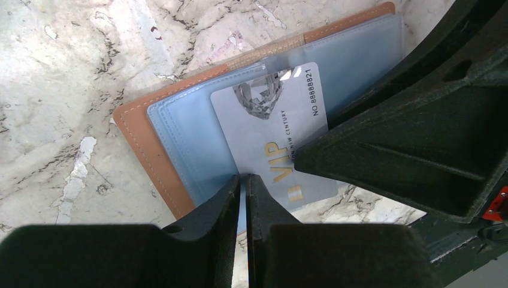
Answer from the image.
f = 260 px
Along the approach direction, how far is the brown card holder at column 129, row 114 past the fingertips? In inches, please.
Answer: 0.4 in
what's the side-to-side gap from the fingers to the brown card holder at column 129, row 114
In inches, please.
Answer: Left: 2.1 in
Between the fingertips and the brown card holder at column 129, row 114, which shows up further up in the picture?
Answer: The brown card holder at column 129, row 114
